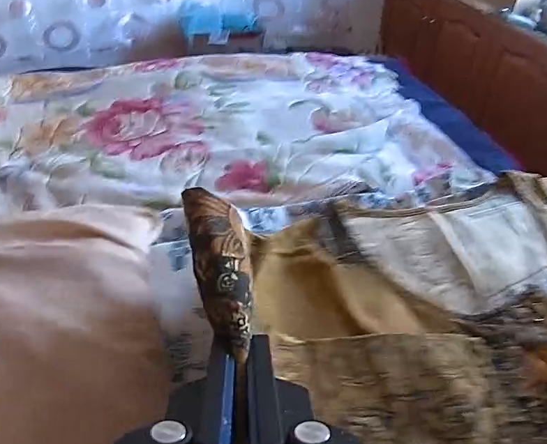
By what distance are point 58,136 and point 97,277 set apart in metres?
0.787

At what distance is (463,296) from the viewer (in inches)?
8.94

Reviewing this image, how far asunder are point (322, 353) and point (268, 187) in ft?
1.855

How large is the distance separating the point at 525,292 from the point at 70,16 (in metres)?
1.814

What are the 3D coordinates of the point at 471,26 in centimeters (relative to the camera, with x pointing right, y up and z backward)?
(81.6, 79.7, -148.3)

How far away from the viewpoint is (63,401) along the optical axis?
0.414 ft

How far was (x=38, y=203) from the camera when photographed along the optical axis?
2.122 ft

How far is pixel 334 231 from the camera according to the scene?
252 mm

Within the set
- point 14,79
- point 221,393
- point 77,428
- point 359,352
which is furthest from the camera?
point 14,79

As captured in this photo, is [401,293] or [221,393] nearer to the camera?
[221,393]

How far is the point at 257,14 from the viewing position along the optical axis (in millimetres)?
1762

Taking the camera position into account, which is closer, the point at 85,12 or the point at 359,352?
the point at 359,352

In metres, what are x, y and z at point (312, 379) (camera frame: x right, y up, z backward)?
(0.018, -0.070, -0.181)

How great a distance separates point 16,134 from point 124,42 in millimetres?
1012

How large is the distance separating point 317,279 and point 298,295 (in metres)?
0.015

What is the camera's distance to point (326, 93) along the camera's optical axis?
1.096 metres

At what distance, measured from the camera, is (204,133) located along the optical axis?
34.77 inches

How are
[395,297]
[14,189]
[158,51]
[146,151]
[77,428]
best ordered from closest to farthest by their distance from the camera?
[77,428], [395,297], [14,189], [146,151], [158,51]

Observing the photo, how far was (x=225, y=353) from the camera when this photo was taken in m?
0.108

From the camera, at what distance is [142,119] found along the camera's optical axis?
35.69 inches

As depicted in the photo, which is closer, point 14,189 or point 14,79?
point 14,189

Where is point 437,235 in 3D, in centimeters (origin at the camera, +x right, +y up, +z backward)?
(10.7, -0.8, -26.5)

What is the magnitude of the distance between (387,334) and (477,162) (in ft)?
2.791
